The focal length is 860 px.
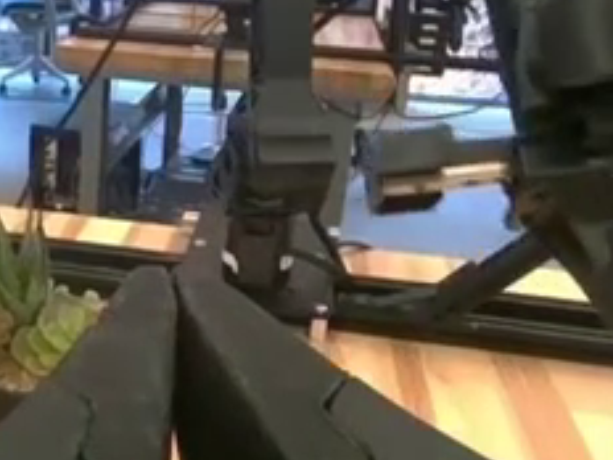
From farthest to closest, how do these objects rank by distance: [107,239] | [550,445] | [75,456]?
[107,239]
[550,445]
[75,456]

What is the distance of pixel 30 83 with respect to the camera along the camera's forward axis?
421.0 cm

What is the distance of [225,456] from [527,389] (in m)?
0.611

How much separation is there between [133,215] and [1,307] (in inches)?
79.35

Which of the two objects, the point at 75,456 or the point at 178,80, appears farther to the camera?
the point at 178,80

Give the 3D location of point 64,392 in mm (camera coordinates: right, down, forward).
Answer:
(-20, 13, 69)

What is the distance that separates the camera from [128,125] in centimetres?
248.6

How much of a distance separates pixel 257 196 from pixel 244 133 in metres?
0.051

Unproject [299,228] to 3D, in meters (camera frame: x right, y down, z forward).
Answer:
(-0.009, -0.002, 0.731)

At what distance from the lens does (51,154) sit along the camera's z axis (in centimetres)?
245.1

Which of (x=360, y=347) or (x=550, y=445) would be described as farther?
(x=360, y=347)

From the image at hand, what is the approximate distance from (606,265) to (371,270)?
0.455m

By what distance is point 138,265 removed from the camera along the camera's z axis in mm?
743

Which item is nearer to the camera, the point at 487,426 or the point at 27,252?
the point at 27,252

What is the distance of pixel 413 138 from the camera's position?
1.188 feet

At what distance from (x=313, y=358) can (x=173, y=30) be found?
2.172 meters

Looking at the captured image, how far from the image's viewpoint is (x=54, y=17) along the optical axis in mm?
4002

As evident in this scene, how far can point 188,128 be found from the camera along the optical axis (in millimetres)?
3197

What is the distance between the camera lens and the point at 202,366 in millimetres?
84

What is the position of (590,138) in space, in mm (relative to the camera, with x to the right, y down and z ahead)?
(106, -36, 360)

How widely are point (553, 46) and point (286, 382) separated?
0.298 m

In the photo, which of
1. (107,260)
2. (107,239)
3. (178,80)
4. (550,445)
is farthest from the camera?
(178,80)

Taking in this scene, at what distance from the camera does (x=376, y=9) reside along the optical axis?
7.747 ft
